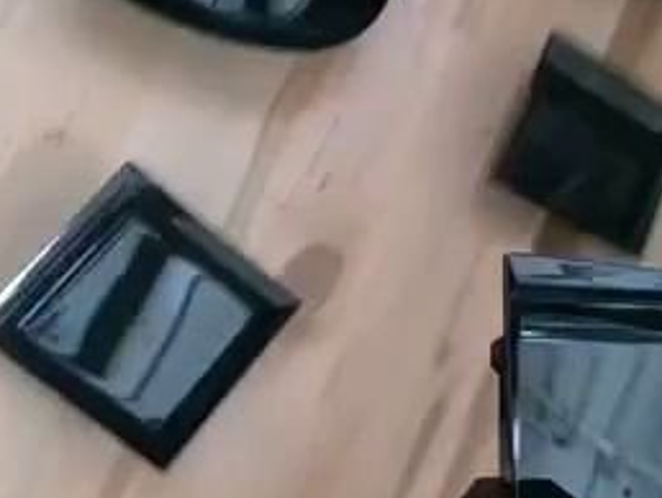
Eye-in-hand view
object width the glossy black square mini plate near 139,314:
62 mm
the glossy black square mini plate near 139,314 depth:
236 mm
